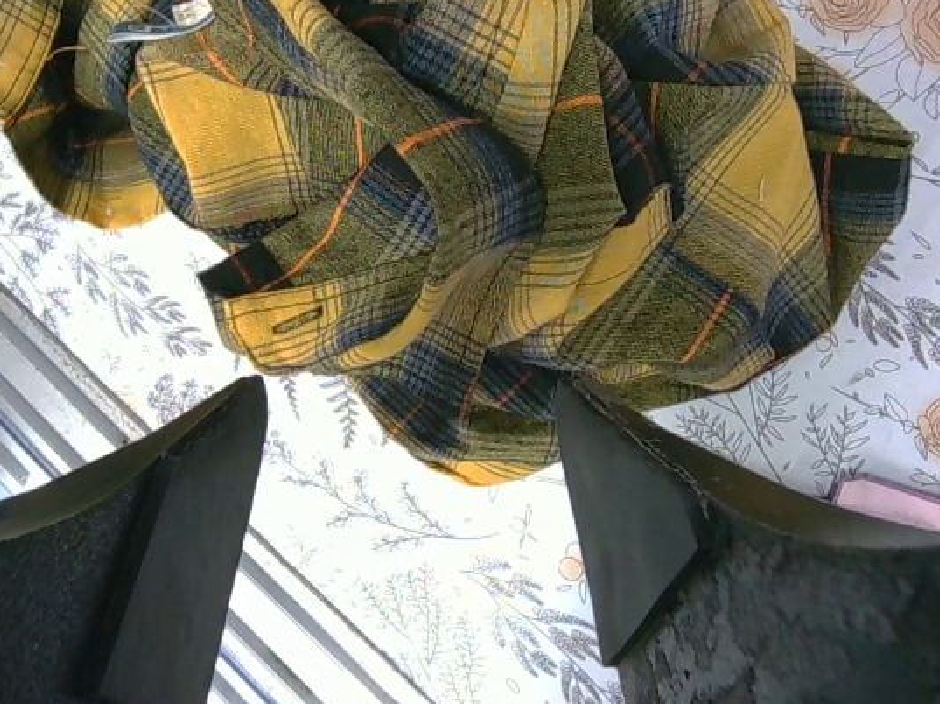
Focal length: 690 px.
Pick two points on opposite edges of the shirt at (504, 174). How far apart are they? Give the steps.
Actual size ≈ 32.3 cm
Endpoints: (28, 174), (907, 174)
Apparent size = 907 - 28 = 879 px
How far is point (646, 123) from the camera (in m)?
0.209
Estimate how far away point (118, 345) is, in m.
0.380
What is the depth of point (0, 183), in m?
0.409
